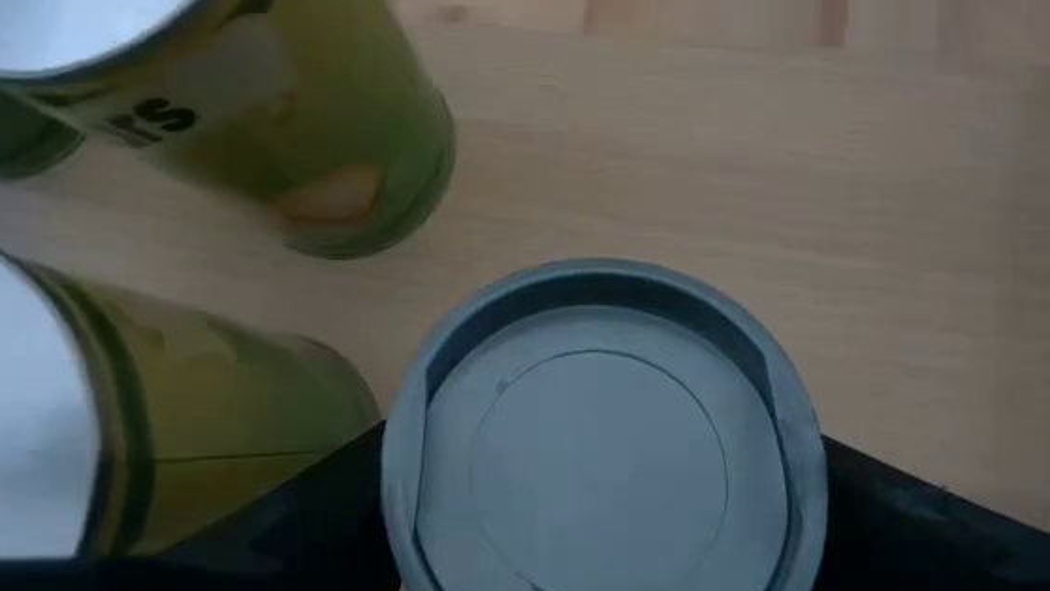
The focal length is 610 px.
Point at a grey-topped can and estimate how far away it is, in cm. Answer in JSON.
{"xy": [603, 486], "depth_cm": 8.3}
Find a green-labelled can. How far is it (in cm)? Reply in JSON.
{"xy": [0, 140], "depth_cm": 18.3}
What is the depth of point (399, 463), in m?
0.080
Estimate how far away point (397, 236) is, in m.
0.179
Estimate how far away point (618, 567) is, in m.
0.079
